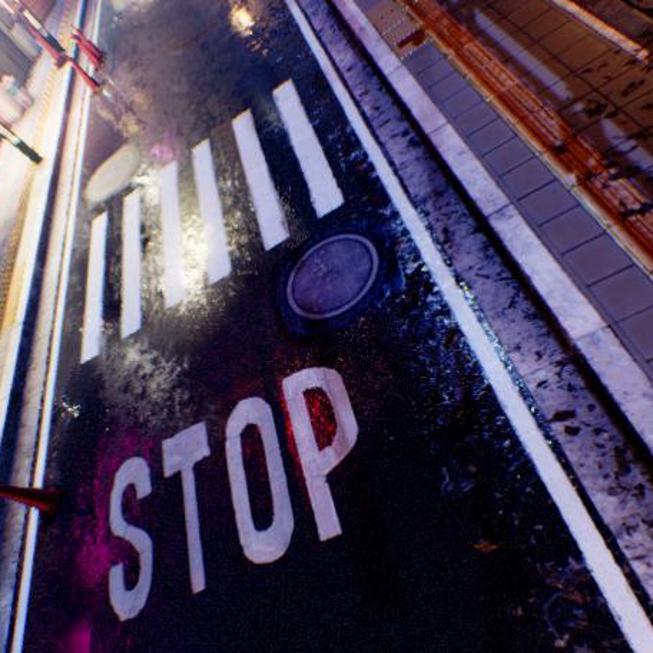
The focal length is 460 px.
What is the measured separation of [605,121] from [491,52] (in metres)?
1.70

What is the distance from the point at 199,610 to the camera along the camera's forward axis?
3.51 m

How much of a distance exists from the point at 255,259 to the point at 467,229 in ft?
8.06

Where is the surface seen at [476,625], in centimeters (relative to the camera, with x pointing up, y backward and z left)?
(-185, -265, -93)

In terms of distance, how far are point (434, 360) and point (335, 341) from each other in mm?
994

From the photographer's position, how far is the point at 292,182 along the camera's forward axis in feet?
19.6

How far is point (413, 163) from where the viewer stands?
5085mm

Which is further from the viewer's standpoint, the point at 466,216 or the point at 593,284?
the point at 466,216

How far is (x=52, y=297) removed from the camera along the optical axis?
7.50m

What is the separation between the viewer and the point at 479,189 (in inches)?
165

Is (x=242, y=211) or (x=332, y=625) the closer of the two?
(x=332, y=625)

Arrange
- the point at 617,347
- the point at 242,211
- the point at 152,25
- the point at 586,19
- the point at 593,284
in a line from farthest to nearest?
the point at 152,25
the point at 242,211
the point at 586,19
the point at 593,284
the point at 617,347

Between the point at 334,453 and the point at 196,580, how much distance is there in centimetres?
161

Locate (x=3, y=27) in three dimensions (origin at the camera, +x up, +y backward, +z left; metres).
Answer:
(8.77, -14.69, 9.64)

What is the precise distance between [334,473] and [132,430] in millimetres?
2630

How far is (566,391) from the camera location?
10.3 ft

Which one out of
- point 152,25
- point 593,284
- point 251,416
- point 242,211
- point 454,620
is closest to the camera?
point 454,620

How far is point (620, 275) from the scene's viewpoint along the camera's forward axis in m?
3.21

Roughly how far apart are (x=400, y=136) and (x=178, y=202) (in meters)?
3.50

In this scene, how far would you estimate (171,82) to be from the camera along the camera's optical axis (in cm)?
968

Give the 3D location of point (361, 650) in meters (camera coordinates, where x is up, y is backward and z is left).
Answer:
(-2.18, -2.84, -0.23)

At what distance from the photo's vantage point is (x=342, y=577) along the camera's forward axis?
3149 mm

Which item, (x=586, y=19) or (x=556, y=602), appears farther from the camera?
(x=586, y=19)
